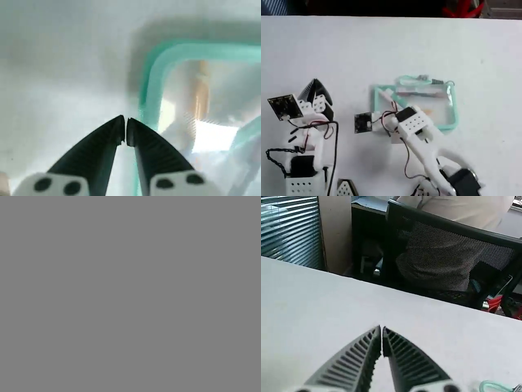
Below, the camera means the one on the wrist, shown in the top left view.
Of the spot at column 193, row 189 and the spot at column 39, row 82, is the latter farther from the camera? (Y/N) Y
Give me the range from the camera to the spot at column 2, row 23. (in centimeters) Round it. ~13 centimetres
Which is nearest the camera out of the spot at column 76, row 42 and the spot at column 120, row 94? the spot at column 76, row 42
